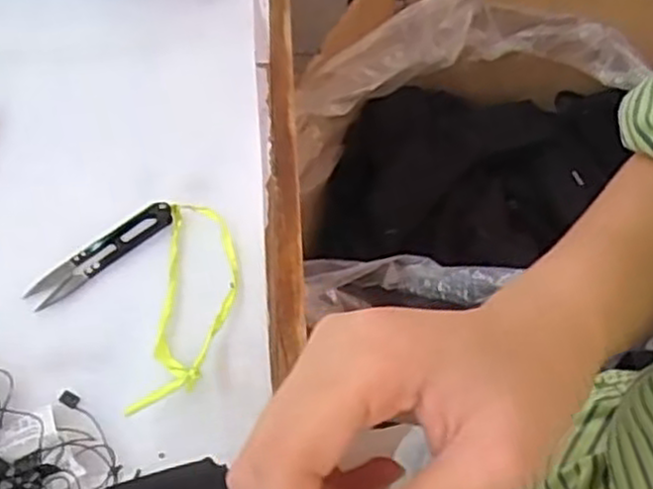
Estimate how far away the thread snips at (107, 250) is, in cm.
45.7
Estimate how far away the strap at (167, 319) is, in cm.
43.3
